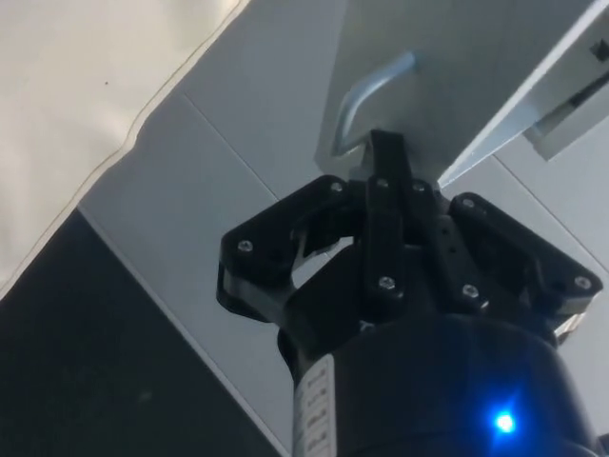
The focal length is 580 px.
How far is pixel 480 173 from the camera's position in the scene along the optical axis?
1199 mm

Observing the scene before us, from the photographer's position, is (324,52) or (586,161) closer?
(586,161)

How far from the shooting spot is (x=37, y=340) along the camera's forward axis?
44.94 inches

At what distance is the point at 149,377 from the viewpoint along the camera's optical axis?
4.190 ft

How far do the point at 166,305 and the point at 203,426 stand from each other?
1.122 feet

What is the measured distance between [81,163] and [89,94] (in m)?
0.118

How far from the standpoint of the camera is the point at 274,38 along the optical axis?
51.55 inches

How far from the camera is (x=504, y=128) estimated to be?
40.8 centimetres

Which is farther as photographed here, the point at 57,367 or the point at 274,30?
the point at 274,30

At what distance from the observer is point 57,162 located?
2.113 feet

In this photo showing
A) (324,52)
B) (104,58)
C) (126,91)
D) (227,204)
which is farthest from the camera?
(227,204)

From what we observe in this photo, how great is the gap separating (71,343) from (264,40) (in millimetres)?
777

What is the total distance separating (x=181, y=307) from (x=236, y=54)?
0.634 meters

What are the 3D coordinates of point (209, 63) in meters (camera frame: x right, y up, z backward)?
(-0.228, 0.414, -1.371)

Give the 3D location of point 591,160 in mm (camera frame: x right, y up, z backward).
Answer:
(555, 153, -1137)

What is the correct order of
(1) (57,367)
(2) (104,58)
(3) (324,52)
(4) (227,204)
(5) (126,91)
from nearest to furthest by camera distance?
(2) (104,58) < (5) (126,91) < (1) (57,367) < (3) (324,52) < (4) (227,204)

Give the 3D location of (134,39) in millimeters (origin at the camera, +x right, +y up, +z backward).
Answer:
(-167, 193, -565)

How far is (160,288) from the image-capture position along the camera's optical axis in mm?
1491

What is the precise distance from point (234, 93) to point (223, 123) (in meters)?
0.074

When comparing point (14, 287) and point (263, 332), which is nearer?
point (14, 287)

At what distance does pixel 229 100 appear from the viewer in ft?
4.472

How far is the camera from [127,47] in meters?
0.568

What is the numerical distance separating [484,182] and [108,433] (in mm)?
890
